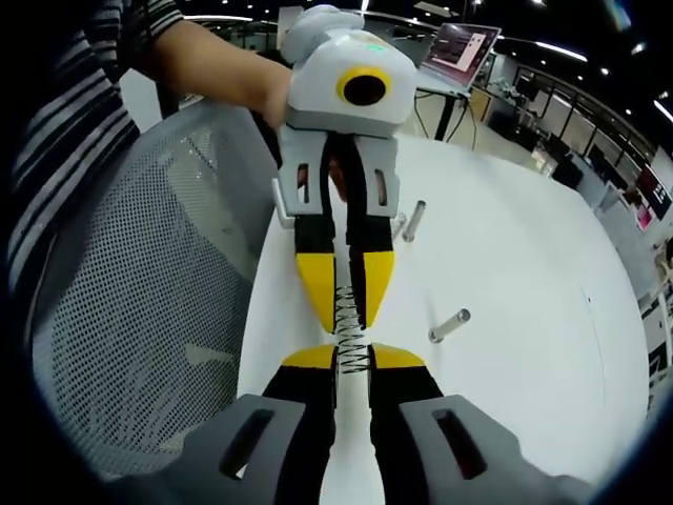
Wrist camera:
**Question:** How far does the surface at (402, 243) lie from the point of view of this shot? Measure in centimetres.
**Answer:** It's 27 cm away.

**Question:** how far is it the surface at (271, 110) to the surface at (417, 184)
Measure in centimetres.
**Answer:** ~28 cm

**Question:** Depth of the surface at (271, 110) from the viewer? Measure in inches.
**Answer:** 6 in or so.

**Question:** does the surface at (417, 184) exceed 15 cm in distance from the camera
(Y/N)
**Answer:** Y

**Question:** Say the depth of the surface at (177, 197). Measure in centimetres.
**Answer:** About 17 cm.

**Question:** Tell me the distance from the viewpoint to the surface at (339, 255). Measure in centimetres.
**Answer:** 26 cm or so.

